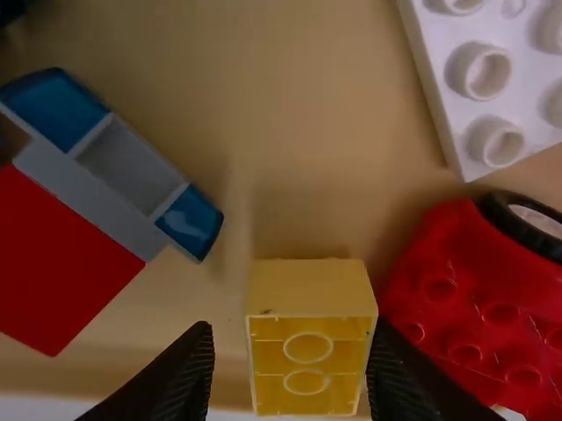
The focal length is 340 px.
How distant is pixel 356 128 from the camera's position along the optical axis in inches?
3.22

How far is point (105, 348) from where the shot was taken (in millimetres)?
125

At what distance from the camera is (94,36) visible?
0.071 meters

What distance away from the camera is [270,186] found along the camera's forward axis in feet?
0.296

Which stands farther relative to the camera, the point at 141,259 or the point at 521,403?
the point at 521,403

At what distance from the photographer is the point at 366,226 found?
9.7 cm

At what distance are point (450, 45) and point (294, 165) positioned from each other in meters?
0.042

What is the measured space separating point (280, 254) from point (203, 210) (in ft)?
0.098

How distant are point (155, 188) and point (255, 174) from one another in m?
0.025

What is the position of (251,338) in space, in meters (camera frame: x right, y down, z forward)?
(-0.009, 0.032, 0.087)

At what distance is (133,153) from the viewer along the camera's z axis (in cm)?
7.5

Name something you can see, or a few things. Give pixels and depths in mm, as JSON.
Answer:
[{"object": "small yellow block", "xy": [307, 338], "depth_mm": 90}, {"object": "white brick", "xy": [492, 83], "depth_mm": 66}]

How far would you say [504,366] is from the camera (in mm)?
93

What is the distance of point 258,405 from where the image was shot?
10.3cm

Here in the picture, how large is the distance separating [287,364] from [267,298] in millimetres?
23

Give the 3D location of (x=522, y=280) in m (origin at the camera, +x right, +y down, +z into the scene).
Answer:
(0.052, 0.015, 0.075)
